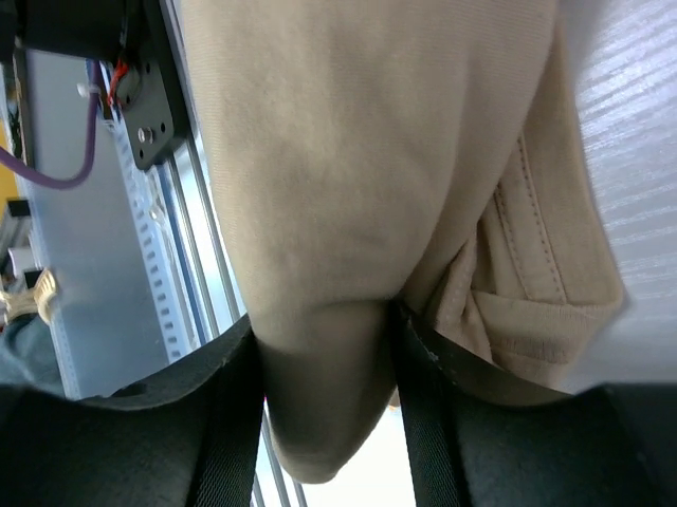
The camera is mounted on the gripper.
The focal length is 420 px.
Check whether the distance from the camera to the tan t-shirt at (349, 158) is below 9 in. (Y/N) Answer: Y
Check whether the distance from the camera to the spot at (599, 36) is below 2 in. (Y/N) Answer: N
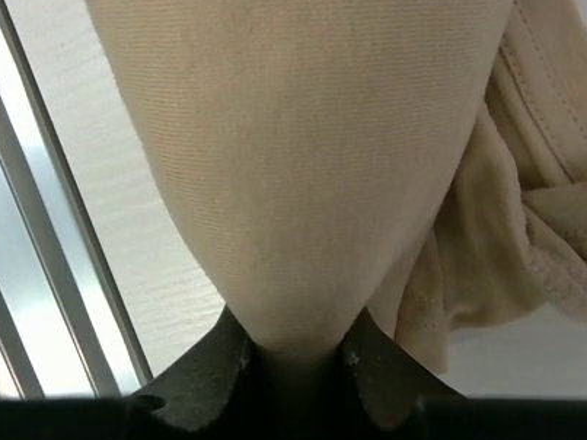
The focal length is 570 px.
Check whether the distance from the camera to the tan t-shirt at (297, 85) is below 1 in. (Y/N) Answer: N
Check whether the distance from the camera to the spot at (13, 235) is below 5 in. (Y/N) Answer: N
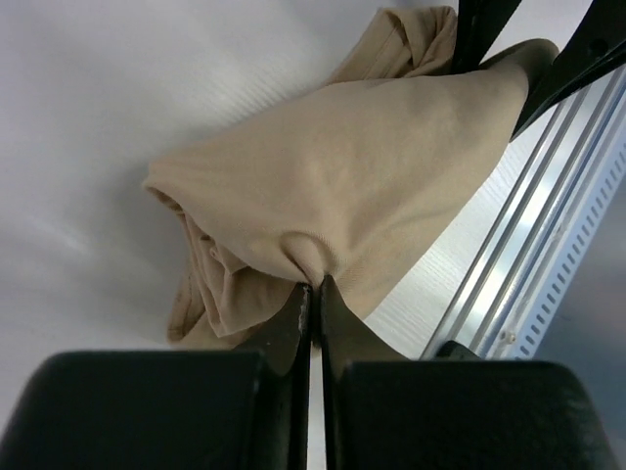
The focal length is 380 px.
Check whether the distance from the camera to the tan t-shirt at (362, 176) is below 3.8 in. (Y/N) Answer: N
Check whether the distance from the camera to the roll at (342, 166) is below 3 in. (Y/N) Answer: N
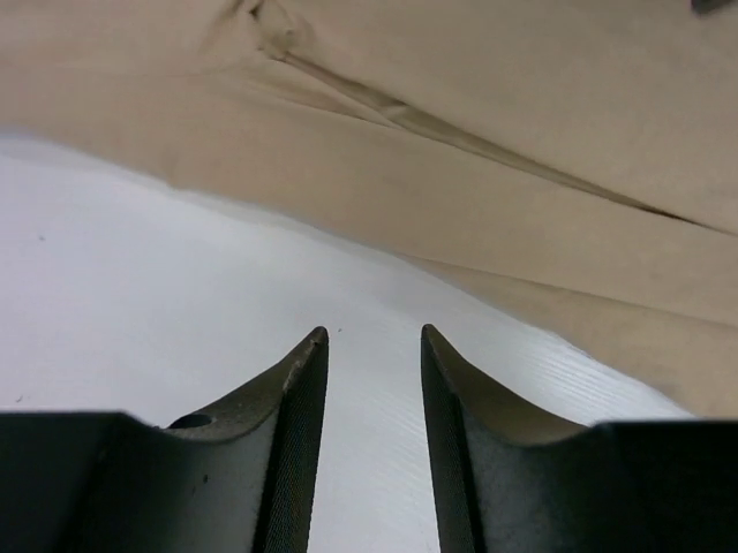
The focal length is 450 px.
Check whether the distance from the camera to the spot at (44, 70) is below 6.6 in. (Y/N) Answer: N
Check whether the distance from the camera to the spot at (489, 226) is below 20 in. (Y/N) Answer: Y
